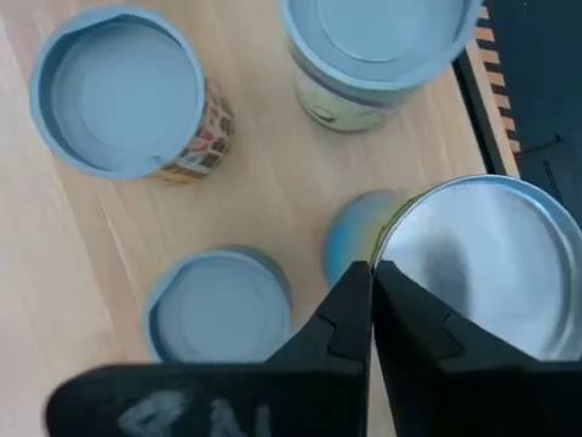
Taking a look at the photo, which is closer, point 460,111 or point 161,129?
point 161,129

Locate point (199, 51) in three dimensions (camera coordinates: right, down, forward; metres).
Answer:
(-0.047, -0.087, 0.208)

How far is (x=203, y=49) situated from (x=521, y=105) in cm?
110.9

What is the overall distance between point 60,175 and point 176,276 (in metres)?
0.131

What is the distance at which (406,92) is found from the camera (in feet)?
0.428

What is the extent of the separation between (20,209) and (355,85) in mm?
236

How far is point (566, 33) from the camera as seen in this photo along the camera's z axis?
1.023 m

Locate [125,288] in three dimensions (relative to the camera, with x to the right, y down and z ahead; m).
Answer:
(-0.103, 0.044, 0.259)

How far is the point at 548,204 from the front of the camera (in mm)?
105

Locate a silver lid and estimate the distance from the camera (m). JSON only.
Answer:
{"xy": [488, 267], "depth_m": 0.111}

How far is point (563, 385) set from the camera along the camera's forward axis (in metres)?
0.031

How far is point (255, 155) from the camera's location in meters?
0.208

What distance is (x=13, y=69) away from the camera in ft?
0.848

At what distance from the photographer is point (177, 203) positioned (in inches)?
8.31

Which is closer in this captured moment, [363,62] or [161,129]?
[363,62]

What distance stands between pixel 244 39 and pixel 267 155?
0.202ft

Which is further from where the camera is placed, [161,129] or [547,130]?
[547,130]

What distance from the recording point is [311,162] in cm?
20.6
